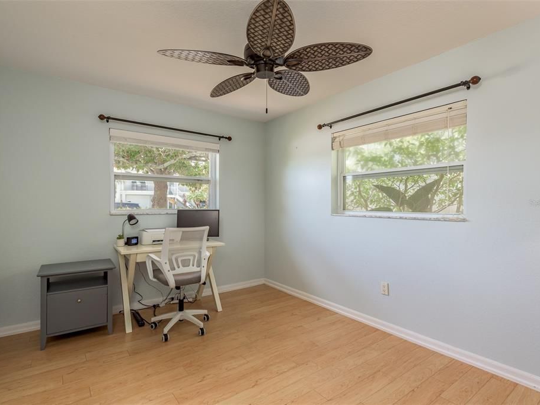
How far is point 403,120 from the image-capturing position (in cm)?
267

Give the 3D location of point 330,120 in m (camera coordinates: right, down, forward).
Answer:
(0.68, -0.92, 3.32)

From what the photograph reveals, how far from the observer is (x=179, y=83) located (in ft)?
9.51

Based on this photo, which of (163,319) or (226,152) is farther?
(226,152)

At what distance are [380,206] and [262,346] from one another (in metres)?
1.73

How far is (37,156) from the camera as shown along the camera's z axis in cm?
266

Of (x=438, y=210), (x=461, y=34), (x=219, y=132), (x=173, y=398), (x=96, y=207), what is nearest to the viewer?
(x=173, y=398)

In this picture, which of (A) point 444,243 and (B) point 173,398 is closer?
(B) point 173,398

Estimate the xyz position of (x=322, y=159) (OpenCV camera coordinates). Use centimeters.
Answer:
(60, -50, 342)

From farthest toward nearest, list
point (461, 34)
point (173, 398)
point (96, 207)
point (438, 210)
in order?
1. point (96, 207)
2. point (438, 210)
3. point (461, 34)
4. point (173, 398)

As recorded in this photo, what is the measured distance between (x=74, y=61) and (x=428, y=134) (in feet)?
10.2

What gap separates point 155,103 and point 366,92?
232 centimetres

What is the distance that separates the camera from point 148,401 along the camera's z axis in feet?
5.67

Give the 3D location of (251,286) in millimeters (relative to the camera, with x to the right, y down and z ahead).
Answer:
(-275, 1191, 4149)

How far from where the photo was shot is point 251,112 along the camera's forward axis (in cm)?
384

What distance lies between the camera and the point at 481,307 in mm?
2179

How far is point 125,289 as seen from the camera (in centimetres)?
279

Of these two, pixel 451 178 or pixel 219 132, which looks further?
pixel 219 132

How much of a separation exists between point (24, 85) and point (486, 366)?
4.44m

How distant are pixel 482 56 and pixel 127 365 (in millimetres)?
3440

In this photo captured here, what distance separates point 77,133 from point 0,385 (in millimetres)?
2159

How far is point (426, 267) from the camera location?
249 cm

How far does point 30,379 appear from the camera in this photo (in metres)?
1.90
